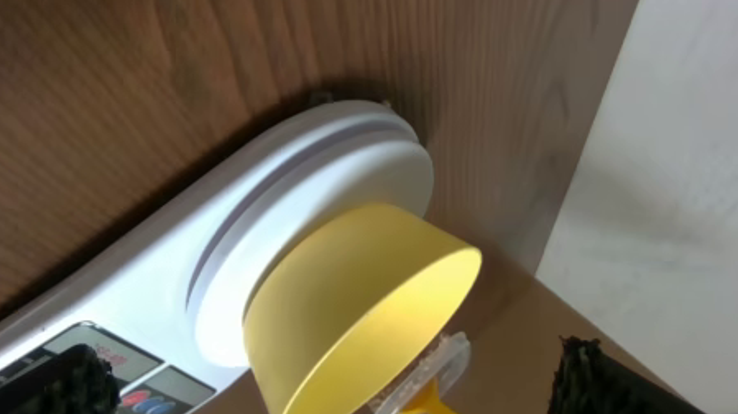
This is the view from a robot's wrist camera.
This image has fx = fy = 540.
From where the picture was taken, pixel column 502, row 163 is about forty-eight centimetres away.
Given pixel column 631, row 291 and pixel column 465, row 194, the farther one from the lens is pixel column 631, row 291.
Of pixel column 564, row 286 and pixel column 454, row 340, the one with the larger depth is pixel column 564, row 286.
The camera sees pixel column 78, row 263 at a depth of twenty centimetres.
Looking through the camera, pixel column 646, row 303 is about seventy-seven centimetres away.
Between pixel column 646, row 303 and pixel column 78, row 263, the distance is seventy-six centimetres.
